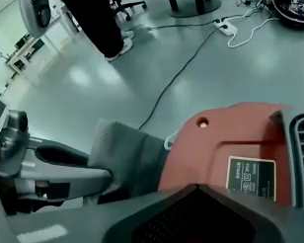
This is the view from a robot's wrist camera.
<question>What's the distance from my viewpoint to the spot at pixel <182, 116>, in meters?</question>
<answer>0.652 m.</answer>
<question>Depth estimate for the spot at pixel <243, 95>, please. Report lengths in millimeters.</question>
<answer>560 mm.</answer>
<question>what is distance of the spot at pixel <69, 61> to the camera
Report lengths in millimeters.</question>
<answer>1715 mm.</answer>
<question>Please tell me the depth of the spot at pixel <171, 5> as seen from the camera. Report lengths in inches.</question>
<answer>52.7 in.</answer>
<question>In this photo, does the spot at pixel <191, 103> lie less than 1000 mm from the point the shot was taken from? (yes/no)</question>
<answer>Yes.</answer>
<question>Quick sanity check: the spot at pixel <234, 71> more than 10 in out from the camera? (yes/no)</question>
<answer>Yes.</answer>
